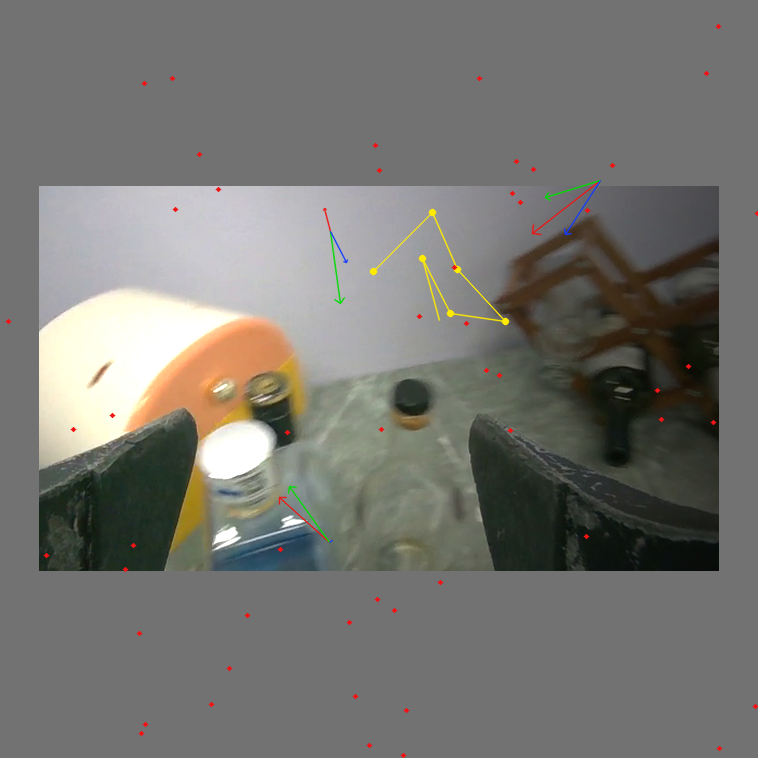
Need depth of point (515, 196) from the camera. 632 millimetres
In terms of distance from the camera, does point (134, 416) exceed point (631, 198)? No
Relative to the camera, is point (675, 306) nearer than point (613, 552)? No
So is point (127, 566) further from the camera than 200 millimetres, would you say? No
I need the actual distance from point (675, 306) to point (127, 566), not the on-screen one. 579 millimetres
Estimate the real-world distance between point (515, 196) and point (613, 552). 641 millimetres
